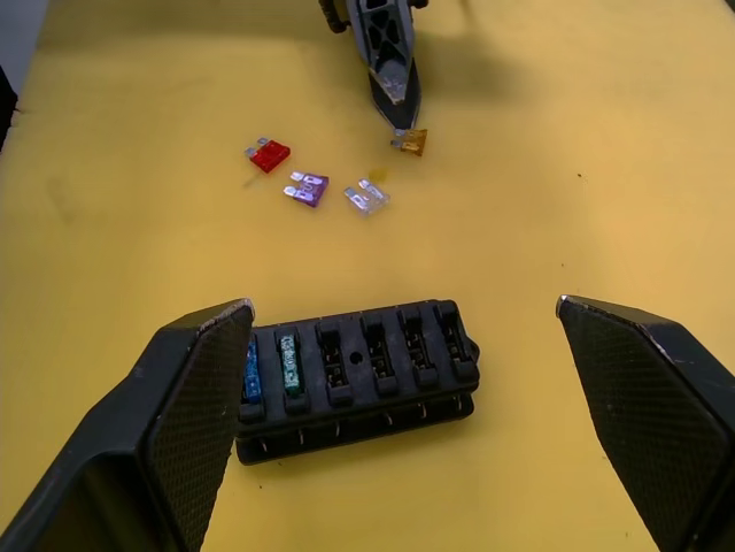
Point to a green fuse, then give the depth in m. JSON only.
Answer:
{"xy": [289, 366], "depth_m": 0.154}

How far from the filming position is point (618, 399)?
0.268 feet

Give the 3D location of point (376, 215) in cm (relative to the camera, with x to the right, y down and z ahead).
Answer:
(0.6, -3.0, 22.9)

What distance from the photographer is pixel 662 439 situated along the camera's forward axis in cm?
6.9

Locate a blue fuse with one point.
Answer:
(250, 370)

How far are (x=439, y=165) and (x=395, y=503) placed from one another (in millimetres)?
171

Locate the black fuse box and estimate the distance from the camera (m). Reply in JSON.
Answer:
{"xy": [357, 373], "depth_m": 0.161}

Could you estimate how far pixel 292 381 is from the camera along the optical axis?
151 mm

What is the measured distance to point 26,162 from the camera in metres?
0.21

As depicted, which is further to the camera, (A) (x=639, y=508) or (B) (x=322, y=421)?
(B) (x=322, y=421)

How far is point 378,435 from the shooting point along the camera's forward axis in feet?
0.56

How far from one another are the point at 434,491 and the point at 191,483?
12.7 cm

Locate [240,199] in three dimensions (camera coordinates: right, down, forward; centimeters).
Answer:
(-6.1, -3.7, 22.2)

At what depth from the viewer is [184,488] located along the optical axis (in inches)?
2.60

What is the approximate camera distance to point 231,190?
224 millimetres

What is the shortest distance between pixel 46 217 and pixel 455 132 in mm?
215

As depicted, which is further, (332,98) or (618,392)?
(332,98)

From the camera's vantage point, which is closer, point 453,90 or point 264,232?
point 264,232

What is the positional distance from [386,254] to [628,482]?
0.498ft

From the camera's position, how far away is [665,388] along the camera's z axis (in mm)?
68
